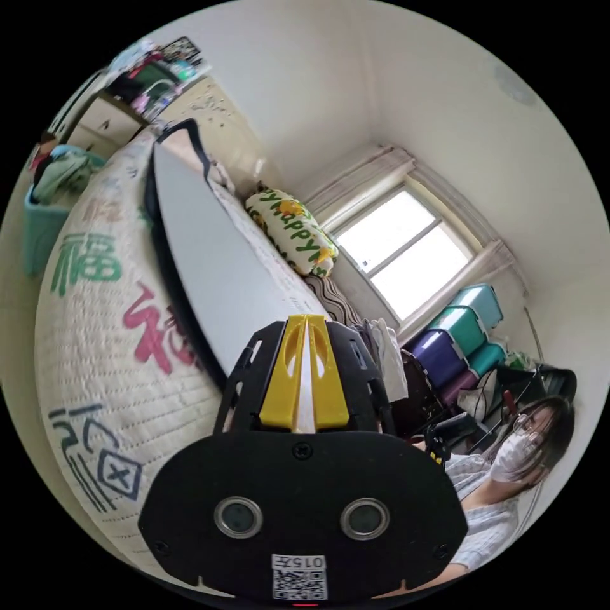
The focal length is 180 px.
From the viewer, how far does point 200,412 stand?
0.380 ft

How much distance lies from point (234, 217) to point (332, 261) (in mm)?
1041

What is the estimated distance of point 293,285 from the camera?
34.48 inches

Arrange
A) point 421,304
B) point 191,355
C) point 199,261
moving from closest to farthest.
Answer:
point 191,355 → point 199,261 → point 421,304

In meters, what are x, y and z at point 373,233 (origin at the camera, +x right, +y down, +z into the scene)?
(0.810, -0.925, 1.950)

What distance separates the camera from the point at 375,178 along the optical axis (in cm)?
167.1

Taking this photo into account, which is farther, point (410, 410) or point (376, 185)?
point (376, 185)

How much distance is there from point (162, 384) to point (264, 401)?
10.3 centimetres

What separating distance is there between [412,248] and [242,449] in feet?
7.529

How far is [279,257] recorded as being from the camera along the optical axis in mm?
1130

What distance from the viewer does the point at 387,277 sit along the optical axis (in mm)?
1862

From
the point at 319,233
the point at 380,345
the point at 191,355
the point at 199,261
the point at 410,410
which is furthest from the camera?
the point at 319,233

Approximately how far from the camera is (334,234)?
2.044 meters

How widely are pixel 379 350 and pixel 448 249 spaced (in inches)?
77.35

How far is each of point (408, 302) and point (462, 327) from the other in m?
0.798

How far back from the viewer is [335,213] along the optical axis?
178.9 centimetres

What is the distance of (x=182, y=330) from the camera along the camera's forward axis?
157 mm

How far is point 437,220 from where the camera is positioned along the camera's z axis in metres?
1.722

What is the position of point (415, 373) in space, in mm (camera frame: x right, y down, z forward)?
(743, 434, 1047)

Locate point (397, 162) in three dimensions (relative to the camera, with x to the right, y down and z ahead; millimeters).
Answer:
(1139, -1856, 1601)

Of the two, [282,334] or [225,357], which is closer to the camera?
[282,334]

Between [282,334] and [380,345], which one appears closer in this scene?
[282,334]

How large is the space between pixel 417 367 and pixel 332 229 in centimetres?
174.3
